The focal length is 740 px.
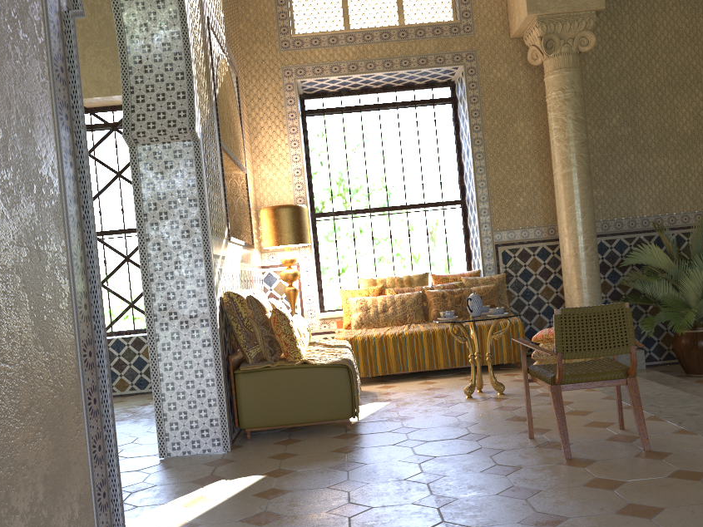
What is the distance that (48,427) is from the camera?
3099mm

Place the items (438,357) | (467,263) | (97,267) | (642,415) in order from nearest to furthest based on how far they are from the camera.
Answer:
1. (97,267)
2. (642,415)
3. (438,357)
4. (467,263)

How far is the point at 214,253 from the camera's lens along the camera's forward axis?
7653 millimetres

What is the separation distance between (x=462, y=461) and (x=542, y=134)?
7.76 metres

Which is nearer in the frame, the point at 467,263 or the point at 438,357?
the point at 438,357

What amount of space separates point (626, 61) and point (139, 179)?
886cm

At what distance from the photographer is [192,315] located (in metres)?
7.27

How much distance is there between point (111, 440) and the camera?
3.80 metres

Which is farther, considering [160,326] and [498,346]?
[498,346]

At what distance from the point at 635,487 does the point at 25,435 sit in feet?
12.9

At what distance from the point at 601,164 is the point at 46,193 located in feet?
35.2

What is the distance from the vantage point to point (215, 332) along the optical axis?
7.25 meters

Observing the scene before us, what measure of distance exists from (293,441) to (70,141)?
14.9 feet

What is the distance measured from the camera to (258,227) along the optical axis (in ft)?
40.2

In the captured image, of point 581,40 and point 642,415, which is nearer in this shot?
point 642,415

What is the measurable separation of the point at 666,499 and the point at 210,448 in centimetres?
430

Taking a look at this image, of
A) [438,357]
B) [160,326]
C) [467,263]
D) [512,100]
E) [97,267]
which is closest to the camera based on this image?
[97,267]

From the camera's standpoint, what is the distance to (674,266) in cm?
1103

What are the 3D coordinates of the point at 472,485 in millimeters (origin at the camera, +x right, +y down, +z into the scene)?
(888, 1638, 5361)

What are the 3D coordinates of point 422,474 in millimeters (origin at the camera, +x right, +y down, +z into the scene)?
(562, 1678, 5802)

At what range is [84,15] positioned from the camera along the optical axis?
159 inches

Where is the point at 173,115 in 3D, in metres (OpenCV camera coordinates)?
(-1.72, -1.43, 7.20)

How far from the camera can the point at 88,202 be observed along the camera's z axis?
382 centimetres
